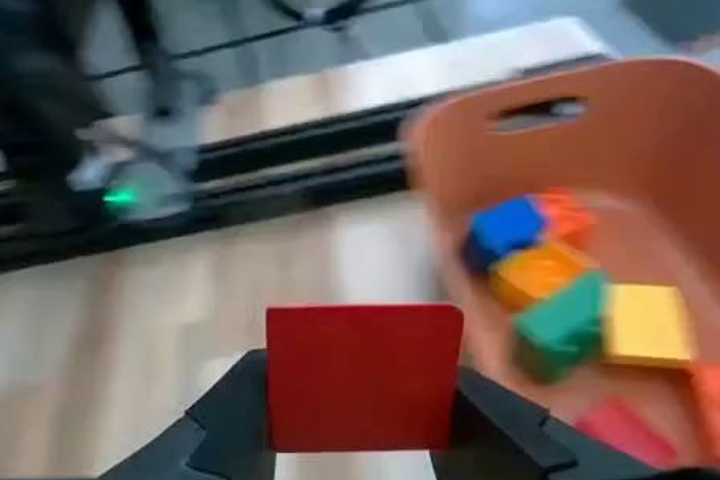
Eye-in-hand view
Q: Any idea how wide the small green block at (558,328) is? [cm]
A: roughly 4.2 cm
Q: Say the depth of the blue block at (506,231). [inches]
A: It's about 9.8 in away.
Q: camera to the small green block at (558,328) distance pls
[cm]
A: 21.8 cm.
